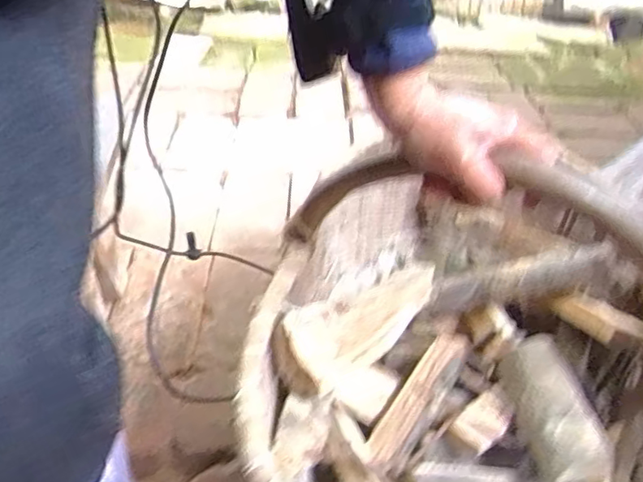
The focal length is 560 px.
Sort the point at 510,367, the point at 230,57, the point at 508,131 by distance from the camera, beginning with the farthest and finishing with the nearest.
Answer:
the point at 230,57 → the point at 510,367 → the point at 508,131

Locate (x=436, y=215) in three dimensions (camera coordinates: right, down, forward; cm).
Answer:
(15.0, -3.3, 72.3)

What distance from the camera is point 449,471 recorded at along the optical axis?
0.486 metres

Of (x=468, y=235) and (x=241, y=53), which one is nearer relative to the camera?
(x=468, y=235)

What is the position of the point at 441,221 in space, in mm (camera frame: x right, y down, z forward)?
(157, -25, 724)

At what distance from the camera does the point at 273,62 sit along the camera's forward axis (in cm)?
149.2

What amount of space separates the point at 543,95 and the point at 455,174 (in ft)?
3.870

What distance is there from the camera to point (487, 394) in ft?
1.688

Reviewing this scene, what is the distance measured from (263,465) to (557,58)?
5.764ft

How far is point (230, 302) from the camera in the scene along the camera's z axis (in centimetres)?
78.5

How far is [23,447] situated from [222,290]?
62.7 cm

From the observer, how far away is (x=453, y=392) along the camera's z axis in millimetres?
545

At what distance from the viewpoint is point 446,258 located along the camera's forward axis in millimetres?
748

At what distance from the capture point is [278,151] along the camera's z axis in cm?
117.6

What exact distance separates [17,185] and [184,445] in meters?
0.479

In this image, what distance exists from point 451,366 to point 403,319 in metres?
0.079

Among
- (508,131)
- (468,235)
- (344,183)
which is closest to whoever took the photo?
(508,131)

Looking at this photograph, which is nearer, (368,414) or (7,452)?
(7,452)

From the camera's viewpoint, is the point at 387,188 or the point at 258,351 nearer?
the point at 258,351

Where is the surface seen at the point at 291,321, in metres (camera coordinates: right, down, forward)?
(-0.027, 0.074, 0.509)

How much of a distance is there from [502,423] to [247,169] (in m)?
0.731

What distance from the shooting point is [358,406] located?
552mm

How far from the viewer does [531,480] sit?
46.2 cm
